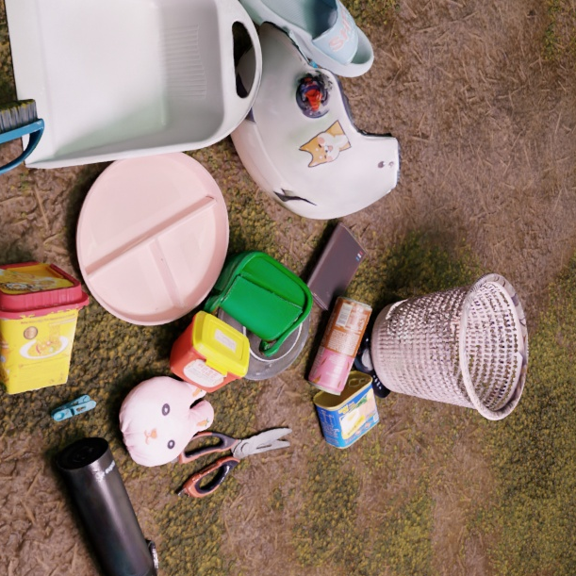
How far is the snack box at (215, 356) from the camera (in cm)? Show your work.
Opposite edges: (179, 335), (244, 376)
True size ≈ 10.2 cm
Apparent size = √((244 − 179)² + (376 − 335)²) = 77 px
Focal length ≈ 870 px
Distance from the camera = focal length × true size ÷ apparent size = 870 × 10.2 ÷ 77 = 115.2 cm
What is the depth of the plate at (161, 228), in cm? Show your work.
Opposite edges: (155, 154), (154, 326)
True size ≈ 22.2 cm
Apparent size = √((155 − 154)² + (326 − 154)²) = 172 px
Distance from the camera = focal length × true size ÷ apparent size = 870 × 22.2 ÷ 172 = 112.3 cm
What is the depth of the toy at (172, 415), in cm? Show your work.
Opposite edges: (119, 419), (214, 419)
True size ≈ 12.8 cm
Apparent size = 214 − 119 = 95 px
Distance from the camera = focal length × true size ÷ apparent size = 870 × 12.8 ÷ 95 = 117.2 cm
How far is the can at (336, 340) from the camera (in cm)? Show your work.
Opposite edges: (355, 300), (322, 391)
True size ≈ 15.0 cm
Apparent size = √((355 − 322)² + (391 − 300)²) = 97 px
Distance from the camera = focal length × true size ÷ apparent size = 870 × 15.0 ÷ 97 = 134.5 cm
